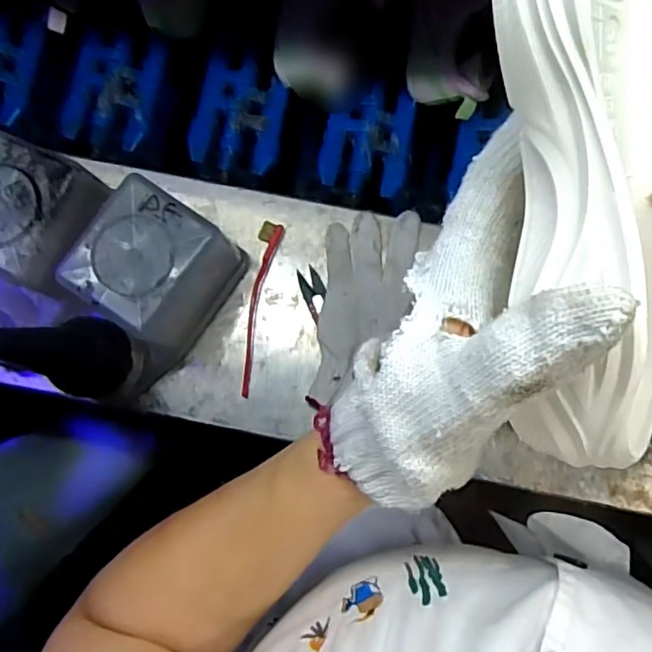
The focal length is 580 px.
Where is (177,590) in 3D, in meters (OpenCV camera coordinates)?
(-0.070, 0.126, 0.278)

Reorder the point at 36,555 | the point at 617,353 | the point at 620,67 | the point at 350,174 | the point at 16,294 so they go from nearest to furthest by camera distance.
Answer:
the point at 617,353 < the point at 620,67 < the point at 16,294 < the point at 350,174 < the point at 36,555

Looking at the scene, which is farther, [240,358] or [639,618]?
[240,358]

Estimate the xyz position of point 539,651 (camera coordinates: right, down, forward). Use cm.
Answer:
(9.0, 13.7, 23.6)

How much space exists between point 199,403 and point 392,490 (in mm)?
368

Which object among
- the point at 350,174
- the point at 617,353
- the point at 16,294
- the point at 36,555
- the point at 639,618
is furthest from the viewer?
the point at 36,555

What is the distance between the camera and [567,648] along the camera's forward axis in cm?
24.0

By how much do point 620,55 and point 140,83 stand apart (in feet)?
1.89

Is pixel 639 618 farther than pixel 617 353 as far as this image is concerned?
Yes

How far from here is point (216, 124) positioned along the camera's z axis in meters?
0.64

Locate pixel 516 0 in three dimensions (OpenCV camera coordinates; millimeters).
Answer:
(49, -83, 150)

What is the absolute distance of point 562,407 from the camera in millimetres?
185

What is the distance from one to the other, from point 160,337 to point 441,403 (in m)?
0.37

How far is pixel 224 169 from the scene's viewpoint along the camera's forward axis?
0.63 metres

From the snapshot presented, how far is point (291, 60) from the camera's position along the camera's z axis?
2.110 ft

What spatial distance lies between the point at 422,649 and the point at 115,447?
68.4 cm

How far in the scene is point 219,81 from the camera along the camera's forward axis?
642mm

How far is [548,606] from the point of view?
25.2 centimetres

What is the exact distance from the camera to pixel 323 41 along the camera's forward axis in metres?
0.64

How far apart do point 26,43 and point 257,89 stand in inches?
10.23

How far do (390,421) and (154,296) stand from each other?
323mm

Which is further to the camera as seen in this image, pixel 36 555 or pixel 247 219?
pixel 36 555

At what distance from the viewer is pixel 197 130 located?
25.09 inches
